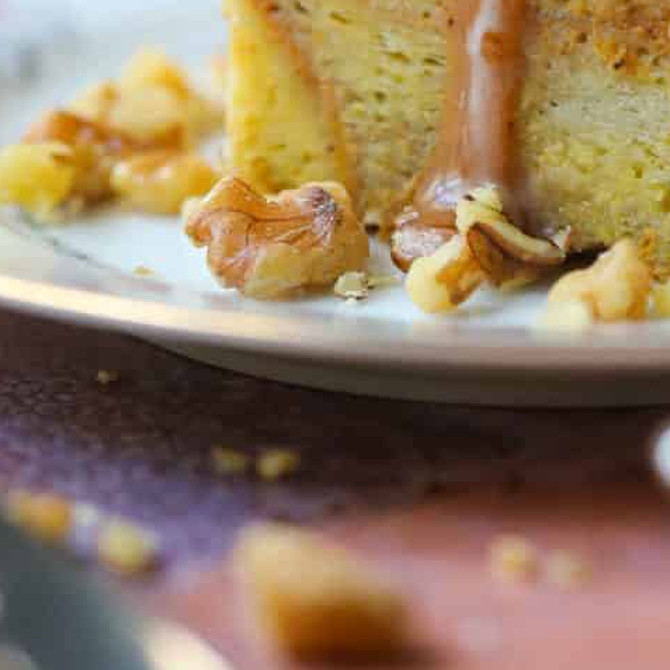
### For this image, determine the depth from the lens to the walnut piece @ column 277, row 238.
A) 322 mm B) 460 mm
B

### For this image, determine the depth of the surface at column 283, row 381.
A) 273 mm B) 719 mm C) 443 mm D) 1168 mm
C

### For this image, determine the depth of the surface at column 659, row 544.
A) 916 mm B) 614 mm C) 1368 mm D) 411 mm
D

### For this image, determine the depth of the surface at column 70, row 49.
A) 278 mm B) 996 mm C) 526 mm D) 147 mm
C

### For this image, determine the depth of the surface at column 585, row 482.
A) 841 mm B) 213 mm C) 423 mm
C

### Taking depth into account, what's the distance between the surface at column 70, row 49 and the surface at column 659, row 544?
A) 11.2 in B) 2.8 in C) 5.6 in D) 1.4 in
C

